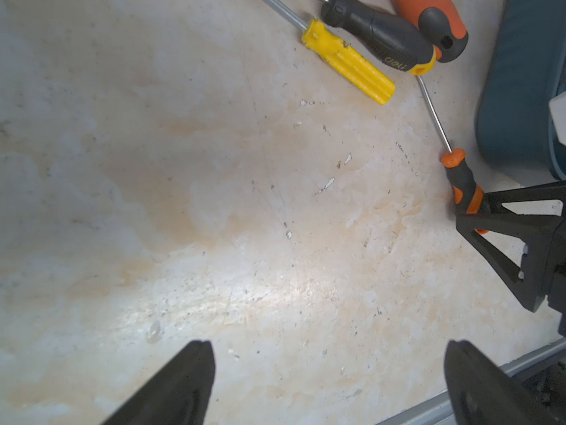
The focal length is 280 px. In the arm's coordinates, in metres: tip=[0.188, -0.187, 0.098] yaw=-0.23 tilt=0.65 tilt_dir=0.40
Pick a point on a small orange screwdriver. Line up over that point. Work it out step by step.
Small orange screwdriver: pixel (467, 193)
Spot straight below the gripper: (245, 264)
Error right in the image: about 0.188 m
Error up in the image: about 0.030 m
Image right, in the arm's axes = (cos(yaw), sin(yaw)) = (cos(-0.23), sin(-0.23)) = (0.974, -0.228)
Image up, in the arm's axes = (-sin(yaw), cos(yaw)) = (0.228, 0.974)
Move = error right * image right + error up * image up = 0.188 * (0.974, -0.228) + 0.030 * (0.228, 0.974) = (0.190, -0.014) m
New position = tip + move = (0.188, -0.187) + (0.190, -0.014) = (0.378, -0.201) m
Distance to move = sqrt(0.190^2 + (-0.014)^2) = 0.191 m
Lined up already (within 0.02 m)? 0.191 >= 0.02, so no
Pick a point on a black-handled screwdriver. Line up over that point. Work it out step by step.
Black-handled screwdriver: pixel (393, 39)
Spot straight below the gripper: (245, 264)
Error right in the image: about 0.091 m
Error up in the image: about 0.130 m
Image right, in the arm's axes = (cos(yaw), sin(yaw)) = (cos(-0.23), sin(-0.23)) = (0.974, -0.228)
Image up, in the arm's axes = (-sin(yaw), cos(yaw)) = (0.228, 0.974)
Move = error right * image right + error up * image up = 0.091 * (0.974, -0.228) + 0.130 * (0.228, 0.974) = (0.118, 0.106) m
New position = tip + move = (0.188, -0.187) + (0.118, 0.106) = (0.306, -0.081) m
Distance to move = sqrt(0.118^2 + 0.106^2) = 0.159 m
Lined up already (within 0.02 m)? 0.159 >= 0.02, so no
